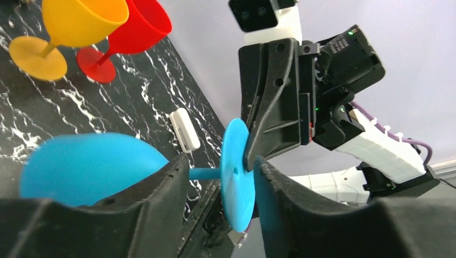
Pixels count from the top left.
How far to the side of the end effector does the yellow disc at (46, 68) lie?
27.6 cm left.

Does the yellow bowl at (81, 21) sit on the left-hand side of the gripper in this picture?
Yes.

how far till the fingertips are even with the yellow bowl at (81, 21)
19.4 cm.

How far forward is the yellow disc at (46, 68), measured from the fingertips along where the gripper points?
22.4 cm.

